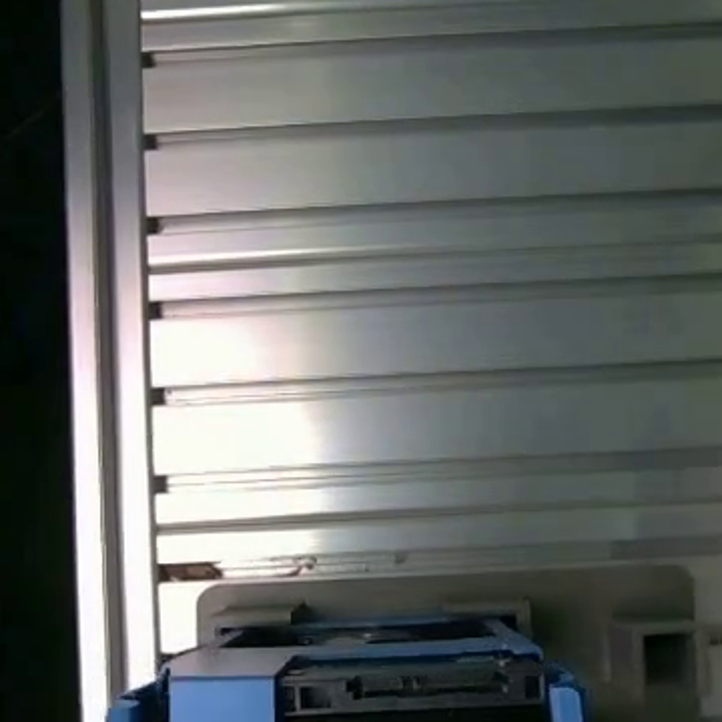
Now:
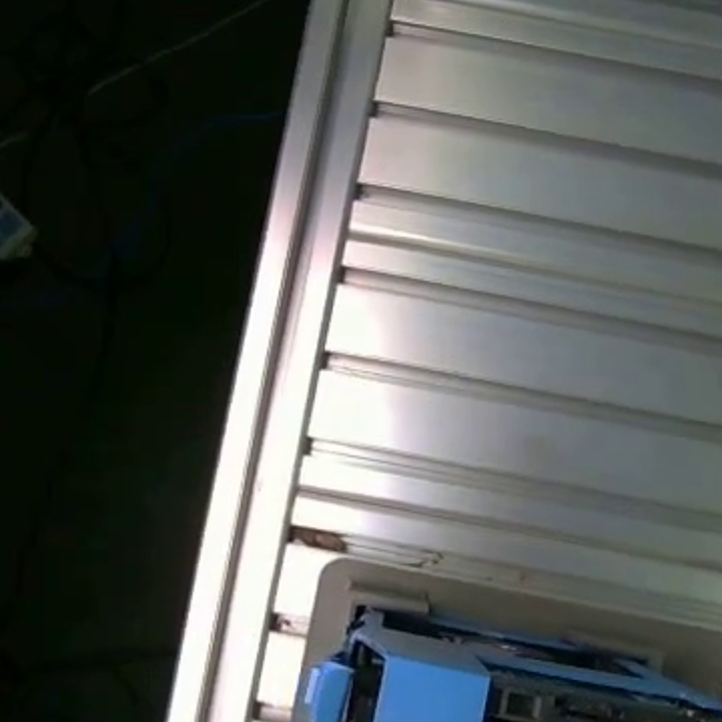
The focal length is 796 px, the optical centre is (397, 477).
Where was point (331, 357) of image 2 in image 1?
[165, 393]
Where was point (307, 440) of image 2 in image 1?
[158, 478]
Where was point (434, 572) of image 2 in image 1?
[309, 577]
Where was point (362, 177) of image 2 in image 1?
[150, 210]
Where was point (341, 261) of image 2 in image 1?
[150, 297]
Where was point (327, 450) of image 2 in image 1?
[181, 483]
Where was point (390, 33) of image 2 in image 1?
[147, 64]
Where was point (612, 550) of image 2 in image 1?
[477, 514]
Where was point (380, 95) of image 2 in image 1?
[150, 127]
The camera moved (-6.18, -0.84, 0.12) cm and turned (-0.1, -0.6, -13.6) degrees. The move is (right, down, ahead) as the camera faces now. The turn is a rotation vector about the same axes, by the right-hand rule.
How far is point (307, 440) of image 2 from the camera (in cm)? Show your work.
Match in image 1: (158, 478)
Lens distortion: small
Without the rotation = (158, 478) rotated by (0.1, 0.6, 13.6) degrees = (174, 422)
Disparity in x = 174 - 307 = -133 px
Pixels from centre = 174 - 397 = -223 px
Depth = (focal length * move right - pixels from centre * move ahead) / disparity = (796 * (-6.18) - (-223) * 0.12) / (-133) = (-4919.28 - (-26.76)) / (-133) = -4892.52 / (-133) = 36.8 cm
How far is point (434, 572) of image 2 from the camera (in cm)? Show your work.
Match in image 1: (309, 577)
Lens distortion: small
Without the rotation = (309, 577) rotated by (0.1, 0.6, 13.6) degrees = (297, 553)
Disparity in x = 297 - 434 = -137 px
Pixels from centre = 297 - 397 = -100 px
Depth = (focal length * move right - pixels from centre * move ahead) / disparity = (796 * (-6.18) - (-100) * 0.12) / (-137) = (-4919.28 - (-12)) / (-137) = -4907.28 / (-137) = 35.8 cm
